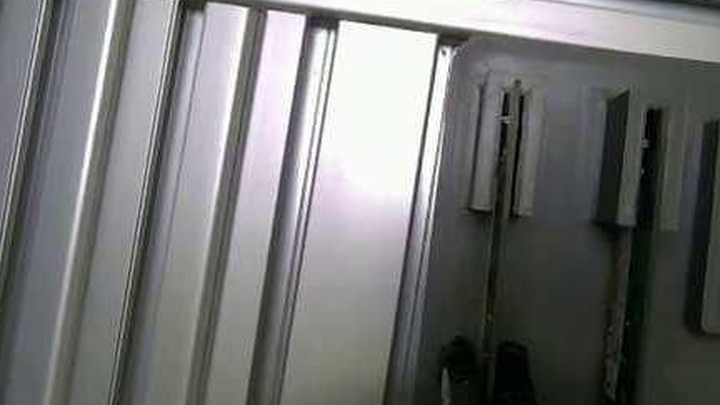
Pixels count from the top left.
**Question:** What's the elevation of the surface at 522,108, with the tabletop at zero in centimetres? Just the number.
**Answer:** 2.6

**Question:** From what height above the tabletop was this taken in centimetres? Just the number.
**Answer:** 19.2

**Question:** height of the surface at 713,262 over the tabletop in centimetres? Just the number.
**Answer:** 1.8

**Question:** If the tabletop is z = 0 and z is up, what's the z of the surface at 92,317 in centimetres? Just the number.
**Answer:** 0.0

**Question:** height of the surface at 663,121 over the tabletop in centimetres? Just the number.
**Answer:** 2.8

